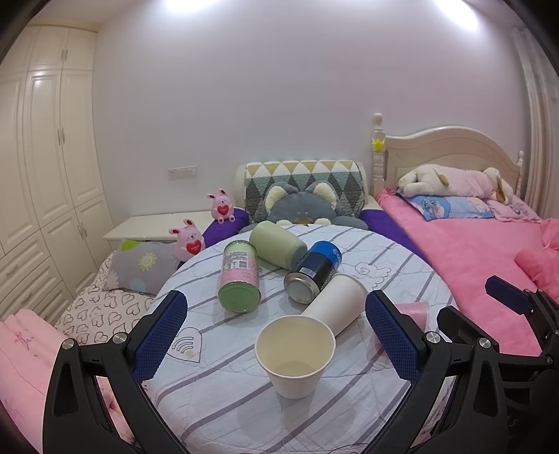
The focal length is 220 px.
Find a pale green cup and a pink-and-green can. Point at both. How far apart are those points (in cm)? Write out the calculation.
Pale green cup: at (278, 244), depth ≈ 41.2 cm
Pink-and-green can: at (239, 276), depth ≈ 31.1 cm
Gap across the image ≈ 7.0 cm
Depth gap = 41.2 - 31.1 = 10.1 cm
Distance = √(gap across the image² + depth gap²) = √(7.0² + 10.1²) = 12.3 cm
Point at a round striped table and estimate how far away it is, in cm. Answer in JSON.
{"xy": [224, 395], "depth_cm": 19.2}
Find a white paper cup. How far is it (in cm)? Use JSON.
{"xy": [295, 353], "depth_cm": 22.2}
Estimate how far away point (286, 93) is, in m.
1.086
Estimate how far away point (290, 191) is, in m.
1.074
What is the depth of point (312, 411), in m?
0.169
